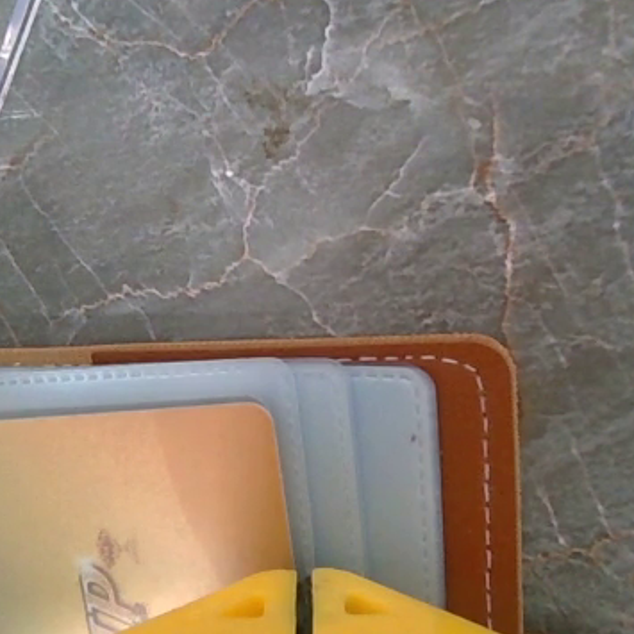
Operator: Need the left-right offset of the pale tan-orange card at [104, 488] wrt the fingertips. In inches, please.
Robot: left 1.1 inches
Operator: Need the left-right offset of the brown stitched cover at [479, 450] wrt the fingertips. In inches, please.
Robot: right 0.8 inches
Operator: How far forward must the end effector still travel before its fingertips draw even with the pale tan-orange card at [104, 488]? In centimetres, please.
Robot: 1.0 centimetres
